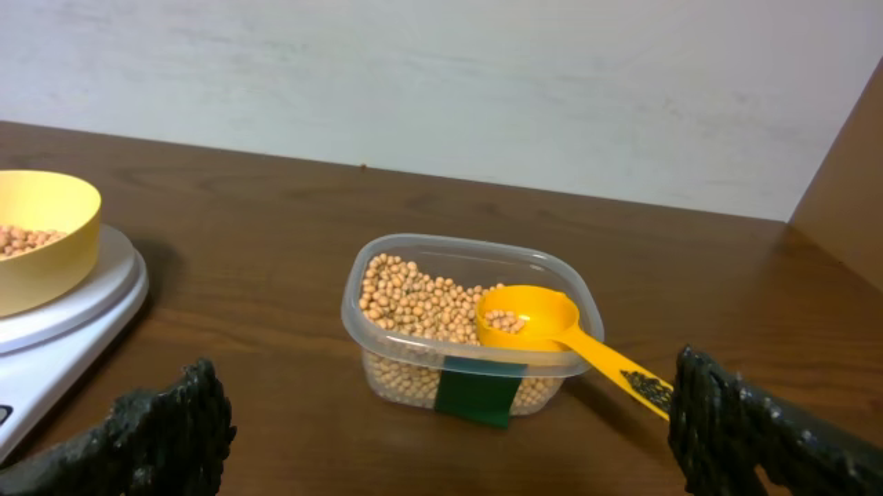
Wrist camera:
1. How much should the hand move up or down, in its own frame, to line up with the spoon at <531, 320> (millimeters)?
Shift 103 mm down.
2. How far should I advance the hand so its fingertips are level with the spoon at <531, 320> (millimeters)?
Roughly 187 mm ahead of the tips.
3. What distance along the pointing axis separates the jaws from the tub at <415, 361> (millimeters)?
The tub at <415, 361> is 120 mm ahead.
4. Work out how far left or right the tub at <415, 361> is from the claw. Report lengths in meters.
I'd say 0.012 m left.
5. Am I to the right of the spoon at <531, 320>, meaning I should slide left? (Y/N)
N
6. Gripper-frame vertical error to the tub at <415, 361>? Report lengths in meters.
Move 0.085 m down.
